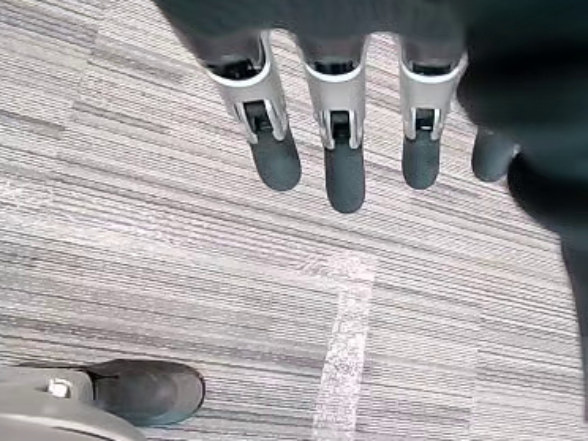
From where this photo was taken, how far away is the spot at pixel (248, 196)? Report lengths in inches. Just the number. 23.0
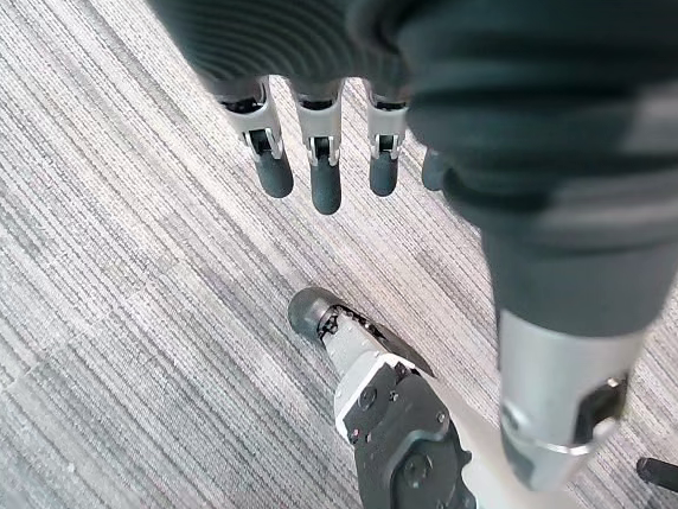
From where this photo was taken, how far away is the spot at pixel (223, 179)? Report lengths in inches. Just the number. 20.6
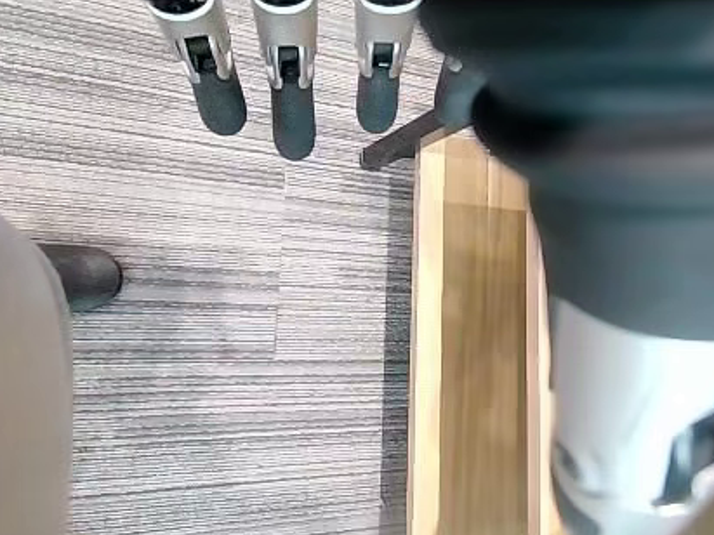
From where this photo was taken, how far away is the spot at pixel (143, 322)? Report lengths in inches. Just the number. 20.3
